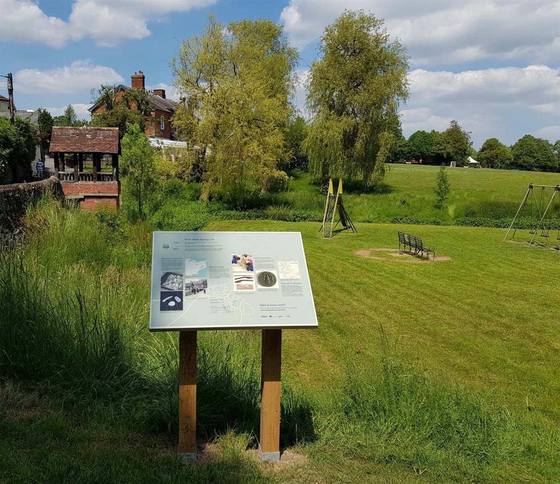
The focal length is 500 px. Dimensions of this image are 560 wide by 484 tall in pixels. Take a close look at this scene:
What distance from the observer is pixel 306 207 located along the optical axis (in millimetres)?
34469

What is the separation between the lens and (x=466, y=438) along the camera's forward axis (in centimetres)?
441

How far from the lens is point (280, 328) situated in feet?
12.6

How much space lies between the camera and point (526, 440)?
4.75 meters

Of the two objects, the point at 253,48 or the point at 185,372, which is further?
the point at 253,48

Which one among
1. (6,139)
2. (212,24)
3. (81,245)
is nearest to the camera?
(81,245)

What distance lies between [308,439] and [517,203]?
1316 inches

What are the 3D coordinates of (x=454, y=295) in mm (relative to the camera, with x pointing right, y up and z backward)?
(4750, -1440, -13586)

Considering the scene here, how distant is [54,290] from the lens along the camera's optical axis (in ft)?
20.7

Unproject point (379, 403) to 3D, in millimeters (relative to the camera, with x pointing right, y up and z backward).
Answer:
(958, -1555, -4809)

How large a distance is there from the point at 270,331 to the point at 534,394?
5.16 metres

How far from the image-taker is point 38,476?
126 inches

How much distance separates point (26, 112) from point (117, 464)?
2526 inches

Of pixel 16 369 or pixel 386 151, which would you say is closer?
pixel 16 369

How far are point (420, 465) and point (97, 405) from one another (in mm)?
2760

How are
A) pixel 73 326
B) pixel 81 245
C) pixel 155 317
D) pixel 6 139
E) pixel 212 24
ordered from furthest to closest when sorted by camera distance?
1. pixel 212 24
2. pixel 6 139
3. pixel 81 245
4. pixel 73 326
5. pixel 155 317

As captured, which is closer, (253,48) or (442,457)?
(442,457)

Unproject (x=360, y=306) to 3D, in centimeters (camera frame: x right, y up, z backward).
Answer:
(199, -158, -1230)

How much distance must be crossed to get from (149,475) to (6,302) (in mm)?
2862

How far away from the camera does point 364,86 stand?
3631 cm

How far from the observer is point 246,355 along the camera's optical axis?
6762mm

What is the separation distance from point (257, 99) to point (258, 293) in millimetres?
29256

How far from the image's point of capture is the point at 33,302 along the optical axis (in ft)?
17.3
